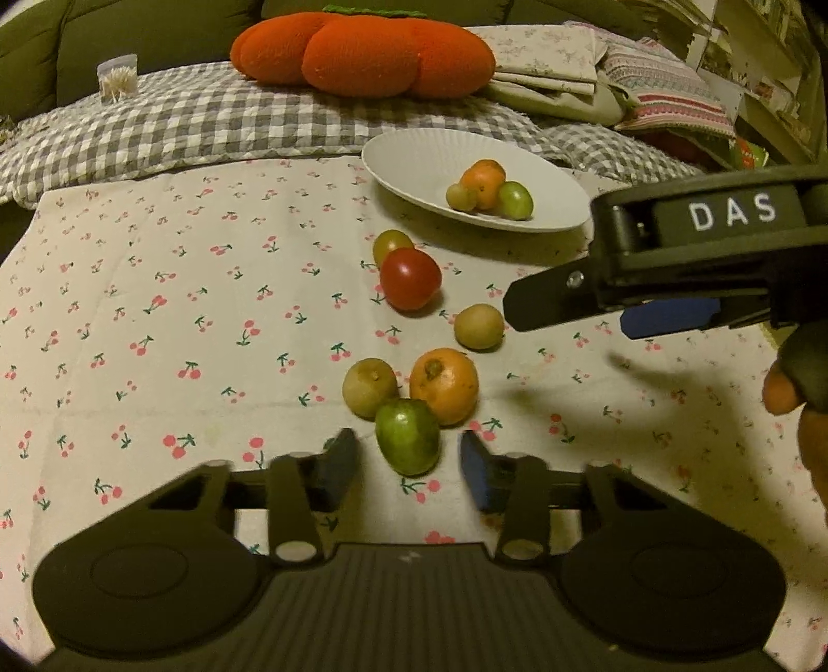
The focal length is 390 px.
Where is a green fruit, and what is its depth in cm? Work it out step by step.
Position in the image: (407, 423)
Opposite edges: (376, 438), (439, 438)
Apparent span = 439 - 376 = 63 px
Real span ≈ 2.5 cm
Distance = focal length * real span / apparent span = 390 * 2.5 / 63 = 15.5 cm
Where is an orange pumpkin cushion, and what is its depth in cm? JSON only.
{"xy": [360, 55], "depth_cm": 31.5}
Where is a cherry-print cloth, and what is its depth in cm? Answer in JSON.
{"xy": [182, 320], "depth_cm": 20.6}
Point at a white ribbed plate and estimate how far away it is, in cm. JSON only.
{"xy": [415, 164], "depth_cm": 34.6}
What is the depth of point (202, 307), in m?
0.216
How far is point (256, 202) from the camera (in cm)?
29.4
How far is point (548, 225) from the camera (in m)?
0.281
